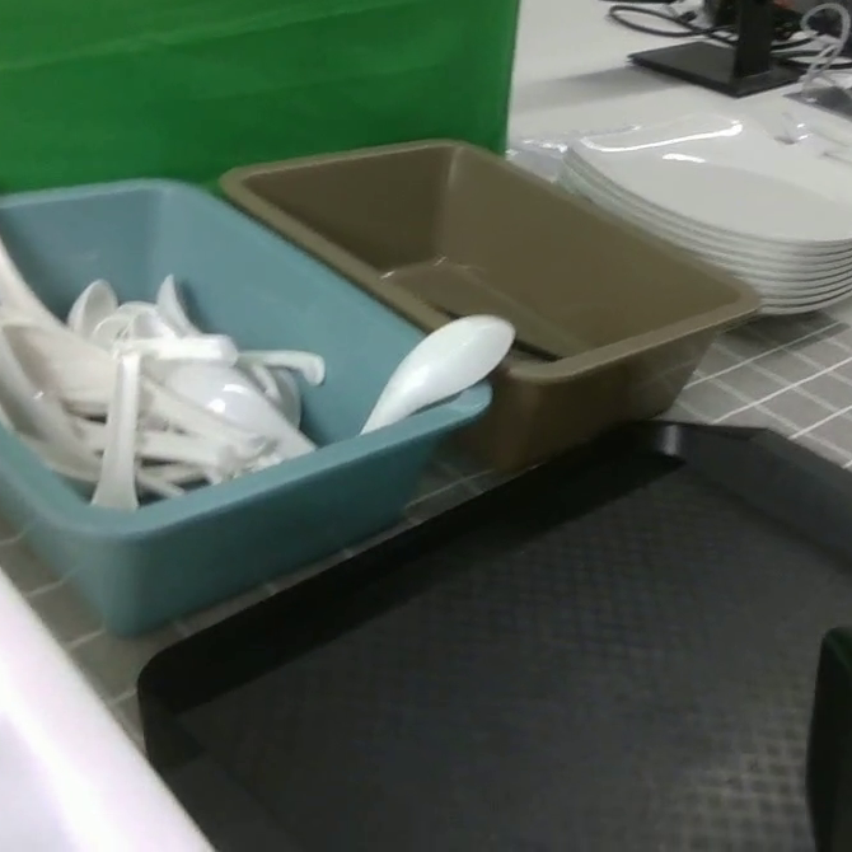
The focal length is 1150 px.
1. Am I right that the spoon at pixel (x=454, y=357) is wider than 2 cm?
yes
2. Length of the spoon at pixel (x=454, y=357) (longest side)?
7.7 cm
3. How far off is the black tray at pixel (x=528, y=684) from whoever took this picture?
51.1 cm
